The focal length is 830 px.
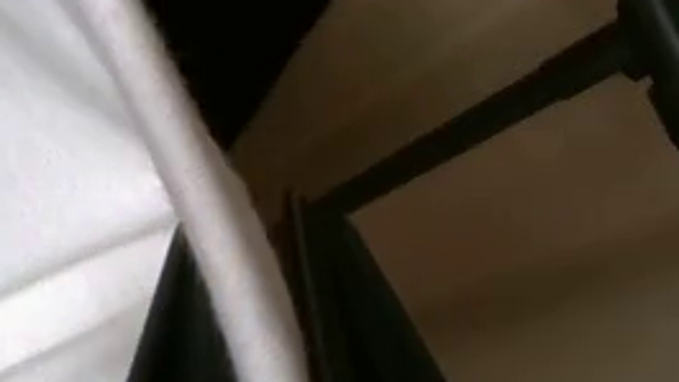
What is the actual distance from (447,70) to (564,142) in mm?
120

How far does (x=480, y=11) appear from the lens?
0.676 m

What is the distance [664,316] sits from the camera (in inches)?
24.93

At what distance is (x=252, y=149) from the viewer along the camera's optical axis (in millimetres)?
917

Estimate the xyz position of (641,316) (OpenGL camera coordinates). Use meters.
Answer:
(0.218, -0.094, -0.646)

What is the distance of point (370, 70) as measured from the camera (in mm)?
771

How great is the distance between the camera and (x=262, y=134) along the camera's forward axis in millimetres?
888

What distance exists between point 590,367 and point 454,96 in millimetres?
246

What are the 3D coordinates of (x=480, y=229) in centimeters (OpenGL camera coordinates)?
(11.7, -3.5, -73.5)

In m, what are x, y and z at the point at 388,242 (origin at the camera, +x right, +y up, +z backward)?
(0.045, -0.050, -0.812)

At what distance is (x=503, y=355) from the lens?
0.735 meters

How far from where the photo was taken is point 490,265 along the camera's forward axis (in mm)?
735

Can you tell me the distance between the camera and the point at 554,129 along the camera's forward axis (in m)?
0.673

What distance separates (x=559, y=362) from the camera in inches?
27.33
